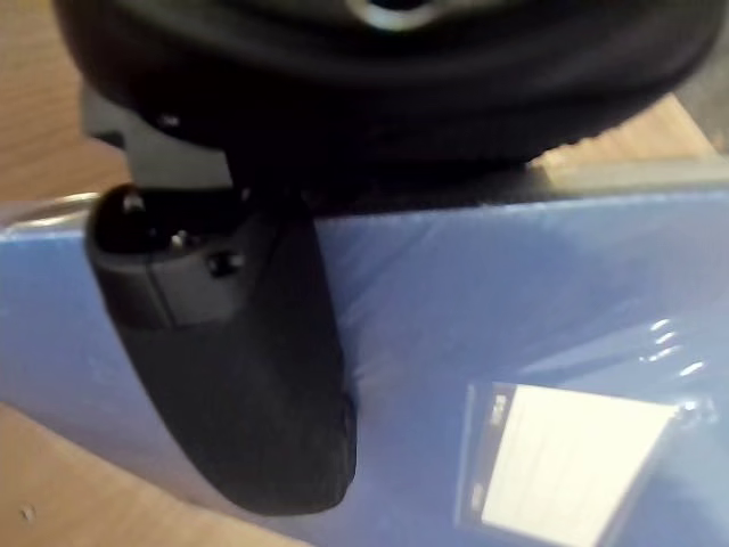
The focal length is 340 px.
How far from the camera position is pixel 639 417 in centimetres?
8.2

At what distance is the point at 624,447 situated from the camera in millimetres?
89

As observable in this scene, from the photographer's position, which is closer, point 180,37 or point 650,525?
point 180,37

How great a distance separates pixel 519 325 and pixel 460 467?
0.06m

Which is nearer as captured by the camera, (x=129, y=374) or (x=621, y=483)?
(x=621, y=483)

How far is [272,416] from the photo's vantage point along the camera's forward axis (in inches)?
2.39

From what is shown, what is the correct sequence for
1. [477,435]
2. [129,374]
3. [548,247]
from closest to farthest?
[548,247] → [477,435] → [129,374]

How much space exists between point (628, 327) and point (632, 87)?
4.5 centimetres

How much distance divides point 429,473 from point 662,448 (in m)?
0.06

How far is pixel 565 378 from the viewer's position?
0.08 metres

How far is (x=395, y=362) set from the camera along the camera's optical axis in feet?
0.27

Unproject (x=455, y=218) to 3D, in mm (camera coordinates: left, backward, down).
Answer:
(-15, -61, -11)

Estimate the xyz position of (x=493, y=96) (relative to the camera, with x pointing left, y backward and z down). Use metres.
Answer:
(-0.016, -0.046, -0.024)

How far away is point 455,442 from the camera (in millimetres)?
96

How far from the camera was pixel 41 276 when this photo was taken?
0.10 meters

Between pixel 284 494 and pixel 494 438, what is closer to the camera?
pixel 284 494

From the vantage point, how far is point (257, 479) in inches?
2.67

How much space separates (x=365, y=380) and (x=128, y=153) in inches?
2.64

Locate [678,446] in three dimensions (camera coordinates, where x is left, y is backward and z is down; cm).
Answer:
(-7.7, -8.5, 4.2)

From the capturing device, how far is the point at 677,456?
0.285 feet

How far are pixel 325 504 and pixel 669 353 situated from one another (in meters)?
0.08

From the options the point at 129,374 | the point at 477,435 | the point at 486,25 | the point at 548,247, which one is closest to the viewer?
the point at 486,25
